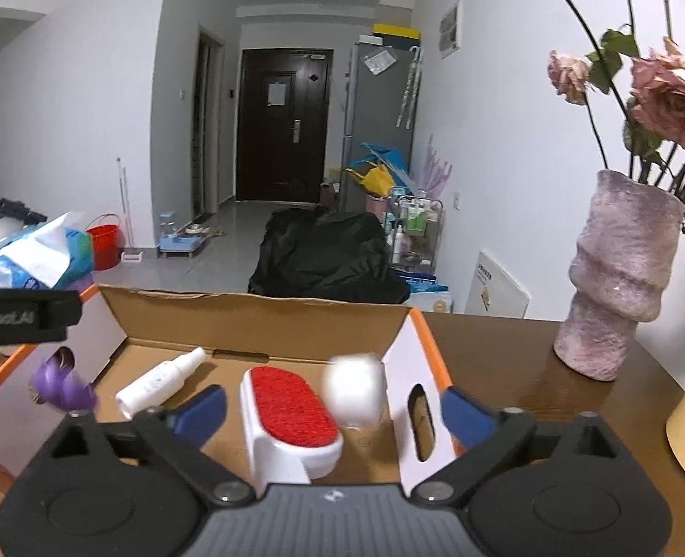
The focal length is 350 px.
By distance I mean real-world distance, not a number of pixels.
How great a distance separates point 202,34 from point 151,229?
204.6cm

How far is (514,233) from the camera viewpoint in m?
1.081

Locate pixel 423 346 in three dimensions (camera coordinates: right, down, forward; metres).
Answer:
(0.064, 0.053, 0.262)

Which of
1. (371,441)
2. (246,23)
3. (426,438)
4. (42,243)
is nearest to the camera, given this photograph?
(426,438)

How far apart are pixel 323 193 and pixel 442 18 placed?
2768mm

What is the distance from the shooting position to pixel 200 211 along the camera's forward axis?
3.423 meters

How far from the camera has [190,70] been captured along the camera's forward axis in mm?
2547

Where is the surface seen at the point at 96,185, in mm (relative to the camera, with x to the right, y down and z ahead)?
(-1944, -787, 2181)

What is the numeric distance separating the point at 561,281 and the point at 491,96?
88.7 cm

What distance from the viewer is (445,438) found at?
0.611 feet

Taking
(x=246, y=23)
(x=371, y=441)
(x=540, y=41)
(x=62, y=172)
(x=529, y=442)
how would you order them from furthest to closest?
(x=246, y=23) → (x=62, y=172) → (x=540, y=41) → (x=371, y=441) → (x=529, y=442)

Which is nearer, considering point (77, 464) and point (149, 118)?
point (77, 464)

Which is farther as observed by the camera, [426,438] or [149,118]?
[149,118]

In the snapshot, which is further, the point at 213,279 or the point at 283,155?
the point at 283,155

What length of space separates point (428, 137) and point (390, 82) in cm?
69.7

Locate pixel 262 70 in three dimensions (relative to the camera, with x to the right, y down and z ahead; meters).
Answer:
(-1.012, -2.726, 3.849)

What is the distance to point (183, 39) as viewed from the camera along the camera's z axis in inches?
88.09

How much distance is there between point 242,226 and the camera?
3405mm

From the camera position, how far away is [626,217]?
0.882 ft

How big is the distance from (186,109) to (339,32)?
2331 millimetres

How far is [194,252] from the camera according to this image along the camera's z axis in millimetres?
2661

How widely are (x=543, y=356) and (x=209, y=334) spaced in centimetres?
39.4

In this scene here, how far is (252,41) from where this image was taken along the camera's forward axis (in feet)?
11.928
